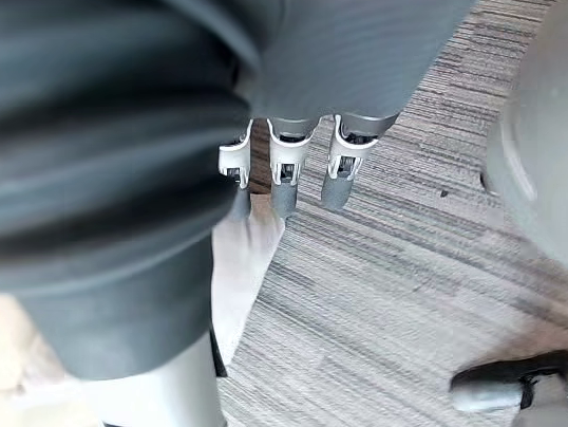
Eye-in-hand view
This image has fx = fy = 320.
How far back from the lens is the point at x=247, y=251? A rough figure will do. ~523 mm
Tell me the distance between the camera and the point at x=432, y=364. A rough figure will do. ~531 mm
Please report the distance between the lens and the point at x=354, y=292. A rough figure will do. ~573 mm
Estimate the depth separation of the point at x=497, y=2 relative to the point at x=348, y=19. A rough figure will do. ~443 mm
How far is the point at x=126, y=137 from me, looking through this camera? A rough figure will do. ~46 mm
depth from camera for the point at x=420, y=133
A rough figure will do. ~544 mm
Please determine how far apart the point at x=247, y=251 and the point at x=348, y=19 are. A rough figure will do. ~472 mm
